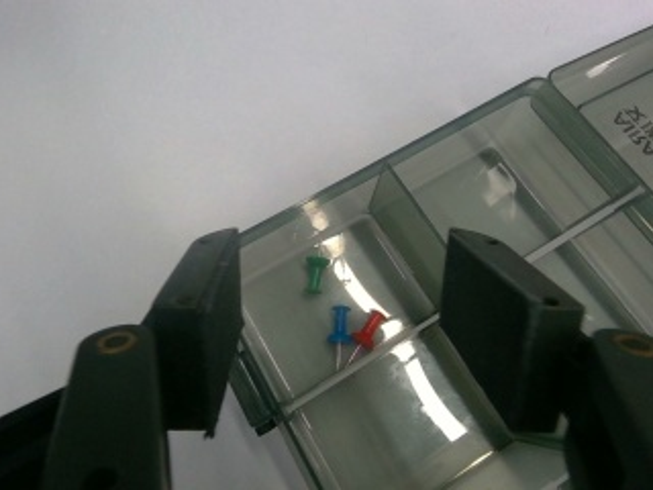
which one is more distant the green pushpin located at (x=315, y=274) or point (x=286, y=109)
Point (x=286, y=109).
